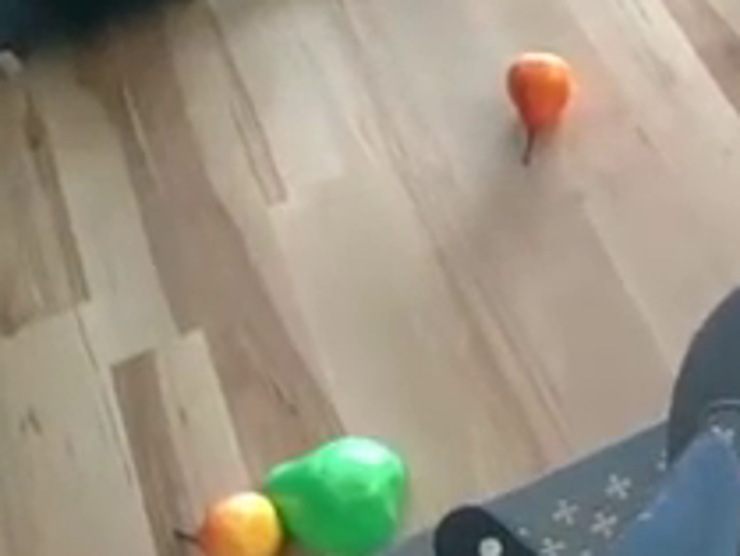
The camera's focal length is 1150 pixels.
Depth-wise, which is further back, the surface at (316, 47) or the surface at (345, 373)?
surface at (316, 47)
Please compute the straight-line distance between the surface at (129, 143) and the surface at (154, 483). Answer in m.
0.187
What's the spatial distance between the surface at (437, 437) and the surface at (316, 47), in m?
0.234
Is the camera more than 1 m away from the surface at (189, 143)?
no
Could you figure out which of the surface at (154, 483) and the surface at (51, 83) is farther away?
surface at (51, 83)
